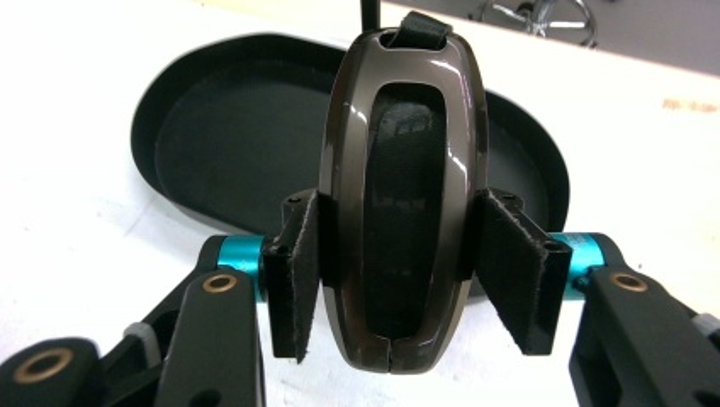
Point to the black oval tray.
(x=221, y=128)
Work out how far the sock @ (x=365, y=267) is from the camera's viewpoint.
I can't see the sock here.
